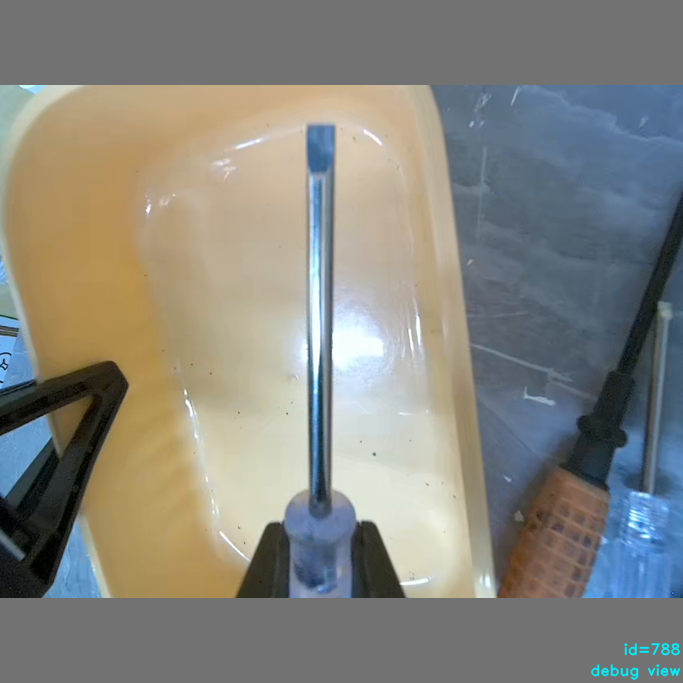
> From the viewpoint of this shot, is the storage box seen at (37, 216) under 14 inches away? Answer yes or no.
Yes.
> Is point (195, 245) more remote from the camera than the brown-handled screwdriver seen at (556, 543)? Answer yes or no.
Yes.
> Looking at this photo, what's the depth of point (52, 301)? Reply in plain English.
6.2 inches or so.
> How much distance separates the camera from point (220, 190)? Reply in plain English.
Close to 6.9 inches.
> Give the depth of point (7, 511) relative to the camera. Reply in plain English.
The camera is 5.2 inches from point (7, 511).
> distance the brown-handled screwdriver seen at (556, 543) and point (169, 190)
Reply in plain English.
roughly 8.3 inches
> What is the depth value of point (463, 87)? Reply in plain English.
That's 8.5 inches.
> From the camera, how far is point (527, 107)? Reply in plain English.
Its depth is about 7.9 inches.
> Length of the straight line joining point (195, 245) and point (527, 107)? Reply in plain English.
Close to 6.9 inches.
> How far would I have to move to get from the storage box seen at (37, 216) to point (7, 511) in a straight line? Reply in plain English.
Somewhere around 4.0 inches.
